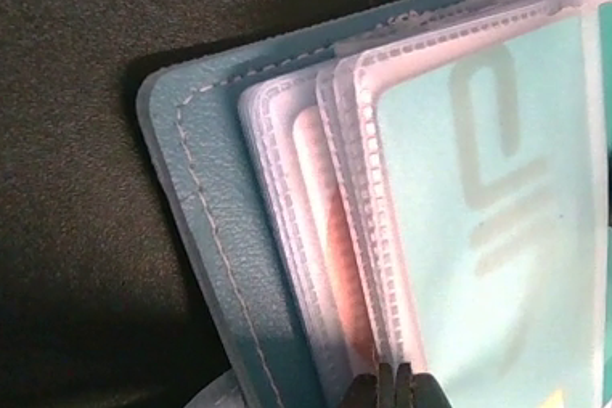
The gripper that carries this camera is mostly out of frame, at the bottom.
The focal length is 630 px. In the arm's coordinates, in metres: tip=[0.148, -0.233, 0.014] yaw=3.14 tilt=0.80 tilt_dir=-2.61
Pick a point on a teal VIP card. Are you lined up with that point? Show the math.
Teal VIP card: at (493, 138)
Spot straight below the gripper: (350, 385)
Offset right in the image: about 0.016 m
Offset up in the image: about 0.041 m
Image right, in the arm's axes = (cos(yaw), sin(yaw)) = (cos(3.14), sin(3.14)) = (-1.000, 0.002)
Image up, in the arm's axes = (-sin(yaw), cos(yaw)) = (-0.002, -1.000)
Move = offset right * image right + offset up * image up = 0.016 * (-1.000, 0.002) + 0.041 * (-0.002, -1.000) = (-0.016, -0.041) m
New position = tip + move = (0.148, -0.233) + (-0.016, -0.041) = (0.132, -0.274) m
Length of the move = sqrt((-0.016)^2 + (-0.041)^2) = 0.044 m
Lined up (within 0.02 m)? 0.044 >= 0.02, so no
